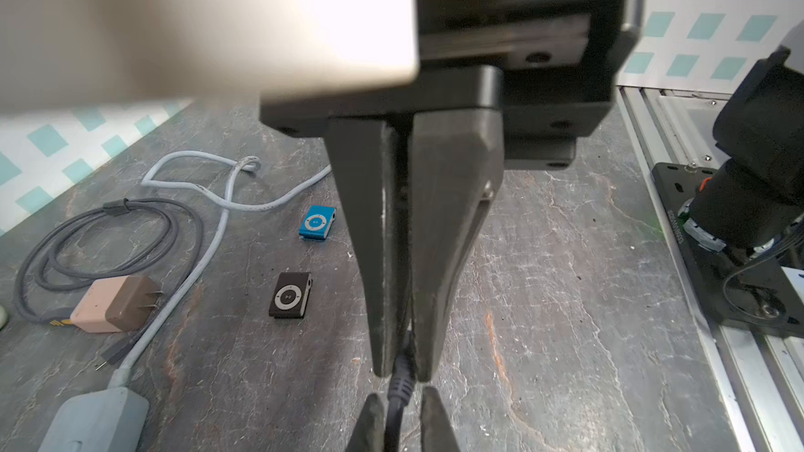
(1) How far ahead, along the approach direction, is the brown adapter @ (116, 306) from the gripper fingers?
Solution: 140 mm or so.
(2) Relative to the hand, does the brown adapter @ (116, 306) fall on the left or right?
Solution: Pretty sure it's left.
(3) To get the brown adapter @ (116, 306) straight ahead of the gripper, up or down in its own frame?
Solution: It's down in the gripper's frame.
